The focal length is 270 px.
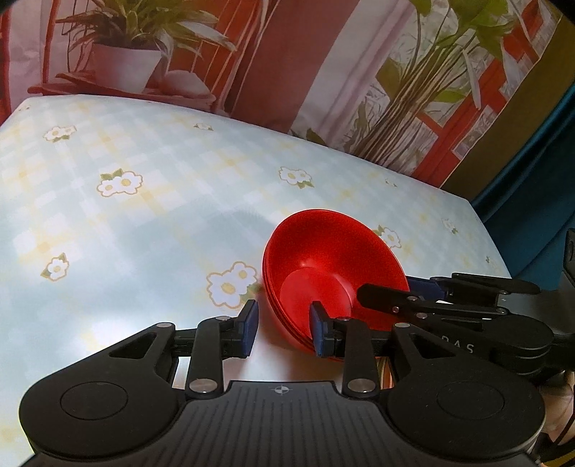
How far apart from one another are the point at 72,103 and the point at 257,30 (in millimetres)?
299

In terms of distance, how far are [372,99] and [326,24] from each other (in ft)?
0.531

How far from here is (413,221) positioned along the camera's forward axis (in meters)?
0.368

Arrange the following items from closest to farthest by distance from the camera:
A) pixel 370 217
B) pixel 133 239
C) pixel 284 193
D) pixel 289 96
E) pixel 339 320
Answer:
pixel 339 320 < pixel 133 239 < pixel 284 193 < pixel 370 217 < pixel 289 96

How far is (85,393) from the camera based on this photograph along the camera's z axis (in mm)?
46

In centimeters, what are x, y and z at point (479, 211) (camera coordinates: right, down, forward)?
(60.7, -9.4, 64.9)

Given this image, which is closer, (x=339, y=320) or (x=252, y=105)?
(x=339, y=320)

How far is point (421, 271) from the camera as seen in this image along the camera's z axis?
299 mm

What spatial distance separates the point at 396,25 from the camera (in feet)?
0.967

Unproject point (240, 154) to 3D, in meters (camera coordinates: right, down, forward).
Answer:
(-0.049, -0.105, 0.305)

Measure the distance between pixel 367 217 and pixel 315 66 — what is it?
26.7 centimetres

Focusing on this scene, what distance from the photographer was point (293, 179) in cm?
31.2

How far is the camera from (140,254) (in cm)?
18.1

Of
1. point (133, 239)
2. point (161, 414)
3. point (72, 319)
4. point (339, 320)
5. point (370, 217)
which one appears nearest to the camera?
point (161, 414)

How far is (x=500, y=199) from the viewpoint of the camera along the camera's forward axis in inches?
22.37

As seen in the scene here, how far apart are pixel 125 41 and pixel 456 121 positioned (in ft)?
2.095

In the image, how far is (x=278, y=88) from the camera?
40.2 centimetres

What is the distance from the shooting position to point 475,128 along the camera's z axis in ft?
1.404

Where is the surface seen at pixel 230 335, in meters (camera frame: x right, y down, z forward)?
(-0.020, 0.036, 0.099)

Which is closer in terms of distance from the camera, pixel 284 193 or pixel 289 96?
pixel 284 193

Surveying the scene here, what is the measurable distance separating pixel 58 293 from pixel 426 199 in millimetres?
539

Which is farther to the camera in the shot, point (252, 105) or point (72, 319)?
point (252, 105)

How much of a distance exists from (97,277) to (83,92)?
16.97 inches
